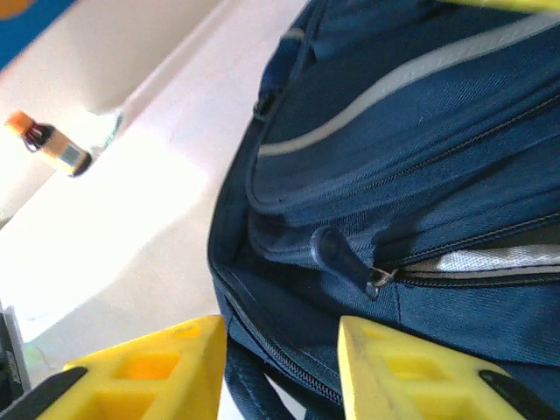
**Question:** How far are point (108, 83) and point (80, 189) from each other (inches)? Round it. Answer in JSON.
**Answer:** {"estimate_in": 8}

**Question:** Camera-to-point (264, 190) range (inches)? Round it. Answer in JSON.
**Answer:** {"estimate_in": 9}

**Question:** Give the depth of point (160, 339) relative to the camera. Measure in inches. Round it. Answer in JSON.
**Answer:** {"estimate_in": 3}

**Question:** Please report the distance between the lens and point (108, 83). Measure in inches. Round it. Answer in JSON.
**Answer:** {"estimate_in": 22}

**Question:** For this image, determine the depth of point (230, 89). Measure in inches. Round it. Answer in JSON.
**Answer:** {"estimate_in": 17}

**Question:** Does point (80, 189) sit beyond the 30 in mark from the camera? Answer in JSON.
**Answer:** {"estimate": false}

**Question:** How far off is point (314, 109) from whoever took this picture (inches)? Round it. Answer in JSON.
**Answer:** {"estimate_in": 10}

